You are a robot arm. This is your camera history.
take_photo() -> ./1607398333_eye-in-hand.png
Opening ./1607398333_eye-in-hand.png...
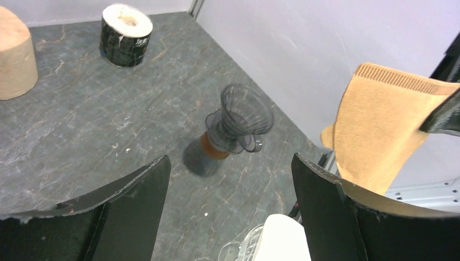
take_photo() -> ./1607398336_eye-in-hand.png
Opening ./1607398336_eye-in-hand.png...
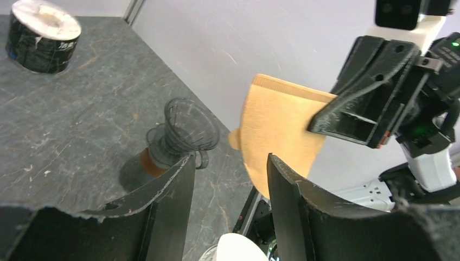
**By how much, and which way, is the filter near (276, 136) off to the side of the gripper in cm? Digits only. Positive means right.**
3.9

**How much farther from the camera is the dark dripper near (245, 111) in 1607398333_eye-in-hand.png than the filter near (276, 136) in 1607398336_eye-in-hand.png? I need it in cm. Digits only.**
22.3

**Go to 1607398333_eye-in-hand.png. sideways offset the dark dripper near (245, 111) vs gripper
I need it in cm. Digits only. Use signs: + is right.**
2.4

